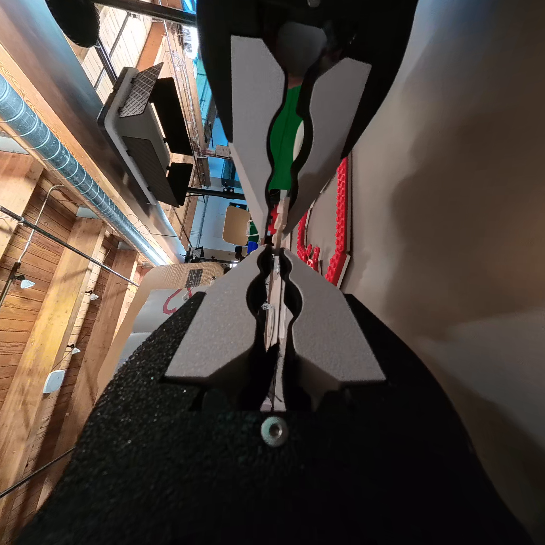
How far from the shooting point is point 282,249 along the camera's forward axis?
130 mm

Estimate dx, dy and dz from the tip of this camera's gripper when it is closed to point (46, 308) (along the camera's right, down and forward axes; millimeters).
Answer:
(-2942, 487, 2827)

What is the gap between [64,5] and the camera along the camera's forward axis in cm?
109.9

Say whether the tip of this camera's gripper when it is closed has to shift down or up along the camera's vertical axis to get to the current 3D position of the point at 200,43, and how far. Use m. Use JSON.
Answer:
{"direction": "up", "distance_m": 0.083}

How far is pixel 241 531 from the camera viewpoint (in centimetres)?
3.8

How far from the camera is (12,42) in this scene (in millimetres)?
1680

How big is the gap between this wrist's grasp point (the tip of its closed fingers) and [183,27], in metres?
6.871

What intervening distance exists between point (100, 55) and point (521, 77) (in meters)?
4.558

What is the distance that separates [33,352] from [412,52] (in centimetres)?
420.0

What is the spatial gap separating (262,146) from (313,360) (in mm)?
109

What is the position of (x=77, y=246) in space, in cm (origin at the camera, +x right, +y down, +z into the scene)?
(-278.6, -36.8, 327.4)

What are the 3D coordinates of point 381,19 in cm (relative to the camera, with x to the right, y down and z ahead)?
(4.6, -10.7, 9.6)

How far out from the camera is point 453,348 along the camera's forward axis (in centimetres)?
9.5

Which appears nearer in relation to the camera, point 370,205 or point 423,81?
point 423,81

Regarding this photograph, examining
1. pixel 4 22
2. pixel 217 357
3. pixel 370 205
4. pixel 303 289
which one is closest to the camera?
pixel 217 357

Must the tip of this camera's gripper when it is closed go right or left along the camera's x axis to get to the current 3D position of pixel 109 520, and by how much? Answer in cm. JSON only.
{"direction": "left", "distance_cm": 2.8}

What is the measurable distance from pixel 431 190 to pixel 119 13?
6172mm

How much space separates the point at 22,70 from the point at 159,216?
7.634 ft

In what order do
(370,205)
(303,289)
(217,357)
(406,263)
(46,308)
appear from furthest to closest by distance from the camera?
(46,308) > (370,205) > (406,263) > (303,289) > (217,357)

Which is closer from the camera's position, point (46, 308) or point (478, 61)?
point (478, 61)

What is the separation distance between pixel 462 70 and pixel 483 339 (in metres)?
0.122

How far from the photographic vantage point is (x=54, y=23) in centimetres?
155.4

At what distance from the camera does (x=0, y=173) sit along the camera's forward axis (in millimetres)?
2169

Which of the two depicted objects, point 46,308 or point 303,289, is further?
point 46,308

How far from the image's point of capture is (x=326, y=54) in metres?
0.115

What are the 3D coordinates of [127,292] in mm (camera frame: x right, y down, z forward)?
(-2836, 396, 4457)

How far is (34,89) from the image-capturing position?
1.991 meters
